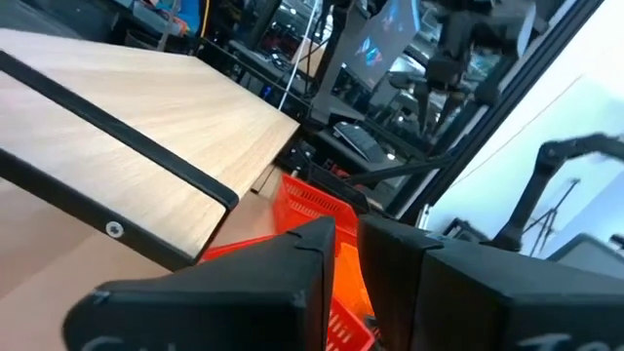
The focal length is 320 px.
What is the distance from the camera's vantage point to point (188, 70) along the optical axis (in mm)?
367

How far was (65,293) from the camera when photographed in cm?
23.4

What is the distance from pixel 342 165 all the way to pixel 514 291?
2.615 feet

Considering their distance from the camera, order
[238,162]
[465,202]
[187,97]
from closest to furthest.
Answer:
[238,162], [187,97], [465,202]

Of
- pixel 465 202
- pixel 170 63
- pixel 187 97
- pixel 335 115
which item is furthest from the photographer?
pixel 465 202

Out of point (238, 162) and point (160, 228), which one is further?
point (238, 162)

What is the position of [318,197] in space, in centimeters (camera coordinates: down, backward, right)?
(3.5, -58.7, 0.7)

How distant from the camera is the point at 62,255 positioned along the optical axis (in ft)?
0.842

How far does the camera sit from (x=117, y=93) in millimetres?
220

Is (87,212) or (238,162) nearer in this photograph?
(87,212)

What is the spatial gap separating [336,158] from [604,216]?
141.3 centimetres

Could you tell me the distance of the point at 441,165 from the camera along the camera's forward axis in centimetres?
62.1

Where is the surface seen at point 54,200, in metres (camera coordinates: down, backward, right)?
(0.009, -0.128, -0.107)

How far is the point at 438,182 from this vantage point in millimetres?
624

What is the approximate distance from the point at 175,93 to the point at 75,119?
12.9 cm

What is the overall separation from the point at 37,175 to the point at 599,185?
6.343 ft

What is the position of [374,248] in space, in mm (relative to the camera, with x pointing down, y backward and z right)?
(19, -86, 17)

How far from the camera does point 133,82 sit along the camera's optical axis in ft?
0.818

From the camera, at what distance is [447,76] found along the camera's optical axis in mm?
529

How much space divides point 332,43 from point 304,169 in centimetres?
29.3

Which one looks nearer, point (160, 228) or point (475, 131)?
point (160, 228)

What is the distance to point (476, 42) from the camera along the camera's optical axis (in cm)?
53.6

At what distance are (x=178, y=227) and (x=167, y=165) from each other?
0.121ft
